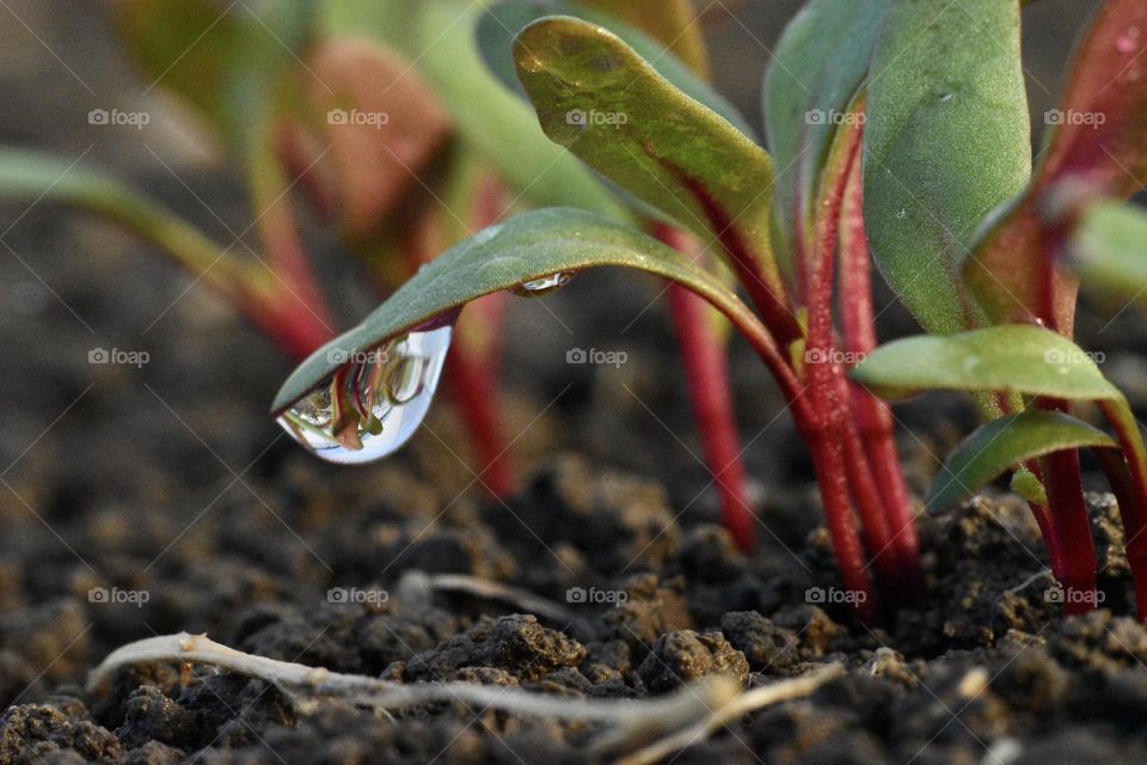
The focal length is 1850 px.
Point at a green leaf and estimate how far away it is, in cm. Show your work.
Position in the image: (513, 269)
Edges: (283, 384), (681, 255)
Span in pixels = sqrt((681 - 283)**2 + (384 - 255)**2) = 418 px
True span ~ 1.5 cm
Depth = focal length * true span / span in pixels = 1850 * 1.5 / 418 = 6.6 cm
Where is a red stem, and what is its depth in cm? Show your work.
Position in the image: (836, 385)
Edges: (854, 130), (890, 589)
Span in pixels = sqrt((890 - 854)**2 + (589 - 130)**2) = 460 px
True span ~ 1.8 cm
Depth = focal length * true span / span in pixels = 1850 * 1.8 / 460 = 7.2 cm
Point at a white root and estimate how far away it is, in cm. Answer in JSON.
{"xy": [486, 591], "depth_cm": 8.3}
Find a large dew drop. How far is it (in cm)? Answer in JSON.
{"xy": [372, 399], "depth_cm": 7.3}
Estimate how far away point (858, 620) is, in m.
0.075
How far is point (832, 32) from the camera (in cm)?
7.7
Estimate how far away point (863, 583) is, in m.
0.074
